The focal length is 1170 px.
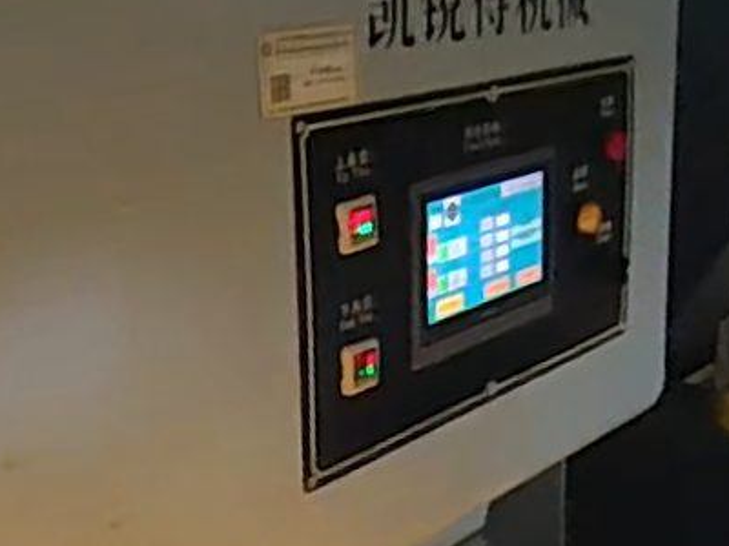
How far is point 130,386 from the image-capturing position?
686 mm

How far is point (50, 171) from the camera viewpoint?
0.62m

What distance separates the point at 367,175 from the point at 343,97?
0.200 feet

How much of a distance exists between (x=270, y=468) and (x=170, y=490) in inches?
3.35

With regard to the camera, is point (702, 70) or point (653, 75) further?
point (702, 70)

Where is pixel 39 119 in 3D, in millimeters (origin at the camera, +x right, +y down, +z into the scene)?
(-173, -82, 609)

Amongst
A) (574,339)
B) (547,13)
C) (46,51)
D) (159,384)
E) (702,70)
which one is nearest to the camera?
(46,51)

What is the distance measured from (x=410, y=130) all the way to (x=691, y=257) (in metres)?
0.93

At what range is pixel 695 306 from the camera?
5.591 feet

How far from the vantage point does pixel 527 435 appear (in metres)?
1.08

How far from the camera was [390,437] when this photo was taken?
0.87 metres

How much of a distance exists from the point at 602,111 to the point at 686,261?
68.0cm

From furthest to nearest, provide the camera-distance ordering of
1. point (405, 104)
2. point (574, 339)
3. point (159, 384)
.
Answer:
point (574, 339)
point (405, 104)
point (159, 384)

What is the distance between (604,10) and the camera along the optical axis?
102.5 centimetres

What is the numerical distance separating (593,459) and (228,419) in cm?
126.6

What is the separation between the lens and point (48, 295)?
2.077 feet

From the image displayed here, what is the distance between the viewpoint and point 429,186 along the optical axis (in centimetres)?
86.7

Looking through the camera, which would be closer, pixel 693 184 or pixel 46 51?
pixel 46 51

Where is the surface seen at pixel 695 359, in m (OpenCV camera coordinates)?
(0.476, 0.124, 1.736)

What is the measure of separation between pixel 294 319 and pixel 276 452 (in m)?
0.09

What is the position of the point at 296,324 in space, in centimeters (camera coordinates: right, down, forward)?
(-4.5, 3.4, 77.7)

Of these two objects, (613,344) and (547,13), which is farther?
(613,344)

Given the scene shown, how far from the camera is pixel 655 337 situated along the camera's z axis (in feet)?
3.90
